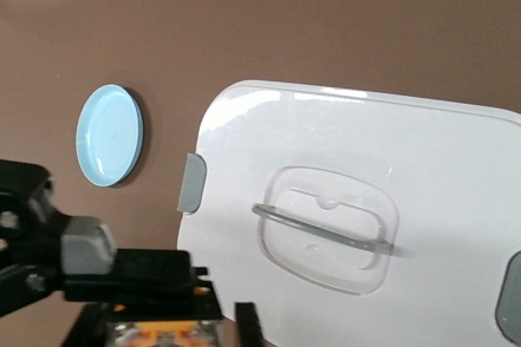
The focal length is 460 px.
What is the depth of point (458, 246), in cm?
31.9
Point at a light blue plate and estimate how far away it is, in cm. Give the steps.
Pixel: (109, 128)
Edge pixels: (109, 85), (109, 185)
Apparent size = 185 − 85 = 100 px
Actual size ≈ 17.6 cm
Distance from the camera = focal length × actual size / apparent size = 460 × 17.6 / 100 = 81.0 cm
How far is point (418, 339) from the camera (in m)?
0.333
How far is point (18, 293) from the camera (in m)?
0.141
